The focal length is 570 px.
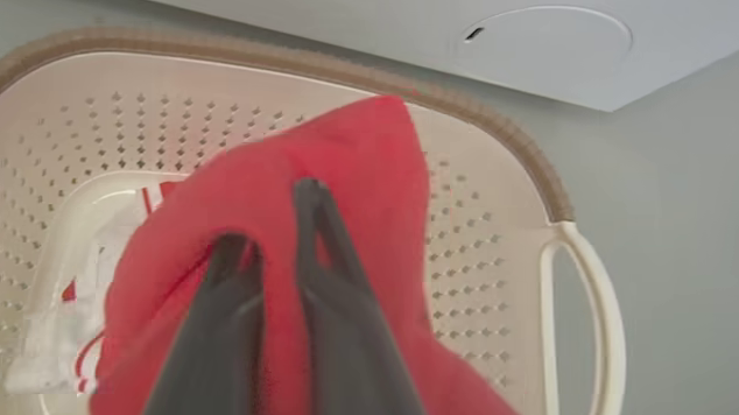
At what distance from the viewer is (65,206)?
1.158ft

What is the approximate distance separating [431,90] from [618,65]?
198 mm

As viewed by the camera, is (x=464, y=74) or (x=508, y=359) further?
(x=464, y=74)

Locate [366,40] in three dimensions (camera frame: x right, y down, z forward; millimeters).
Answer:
(-3, -124, 425)

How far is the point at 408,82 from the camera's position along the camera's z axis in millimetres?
297

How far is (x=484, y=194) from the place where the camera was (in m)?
0.348

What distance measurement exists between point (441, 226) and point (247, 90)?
0.158 m

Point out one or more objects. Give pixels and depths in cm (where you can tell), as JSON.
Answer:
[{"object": "red jersey", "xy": [359, 157]}, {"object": "basket", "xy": [209, 47], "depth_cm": 26.9}]

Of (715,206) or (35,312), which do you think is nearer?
(35,312)

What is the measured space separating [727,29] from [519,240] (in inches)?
7.71

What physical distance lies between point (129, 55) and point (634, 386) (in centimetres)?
44.4

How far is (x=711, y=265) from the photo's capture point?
54.1 centimetres

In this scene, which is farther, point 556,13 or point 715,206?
point 715,206

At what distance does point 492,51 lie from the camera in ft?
1.404

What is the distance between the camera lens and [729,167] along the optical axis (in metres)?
0.574

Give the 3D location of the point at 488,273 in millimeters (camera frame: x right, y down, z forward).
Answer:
(69, 39, 360)

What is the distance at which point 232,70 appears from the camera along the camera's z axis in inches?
11.07

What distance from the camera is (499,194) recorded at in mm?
341
